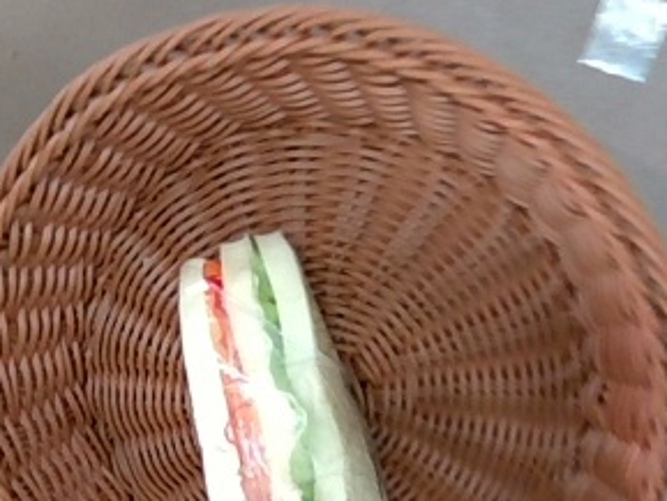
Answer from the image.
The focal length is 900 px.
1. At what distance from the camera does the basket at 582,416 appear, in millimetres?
354 mm.
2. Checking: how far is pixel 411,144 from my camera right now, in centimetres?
36.2 cm.
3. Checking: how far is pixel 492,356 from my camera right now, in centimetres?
36.1 cm.
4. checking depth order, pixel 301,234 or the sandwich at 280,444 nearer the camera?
The sandwich at 280,444.
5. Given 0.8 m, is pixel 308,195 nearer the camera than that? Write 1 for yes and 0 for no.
1
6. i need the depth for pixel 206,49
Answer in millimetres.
328 mm.
